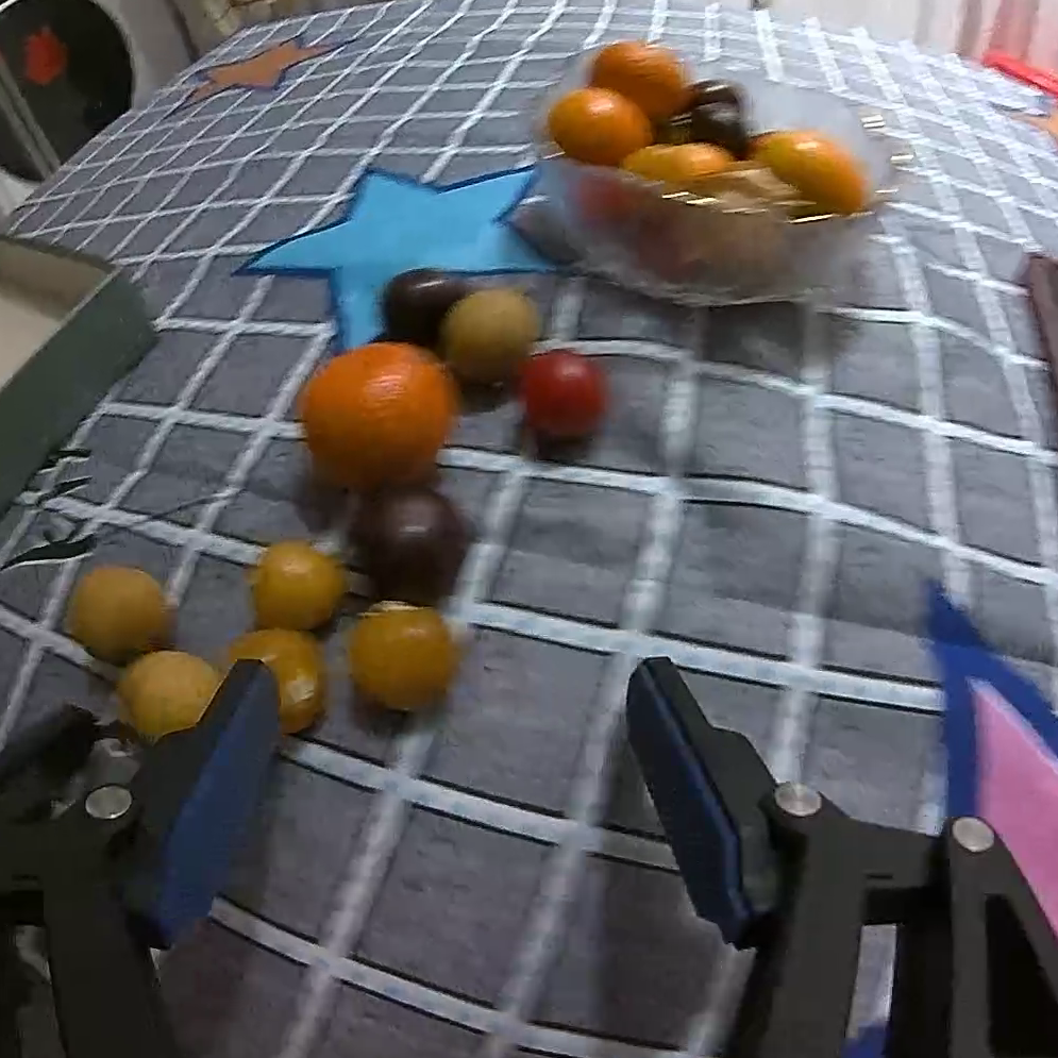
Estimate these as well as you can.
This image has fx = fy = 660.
[request] Moving the yellow fruits toward the red tomato located at (564, 393): is that a move to the left or to the right in this view?
(A) left
(B) right
[reply] B
[request] Quick one: the red tomato located at (564, 393) wider than 0.01 metres?
(A) Yes
(B) No
[reply] A
[request] Does one of the yellow fruits span more than 0.04 metres in width?
(A) No
(B) Yes
[reply] A
[request] Picture-wise, does getting the yellow fruits to the red tomato located at (564, 393) require moving it down or up?
(A) up
(B) down
[reply] A
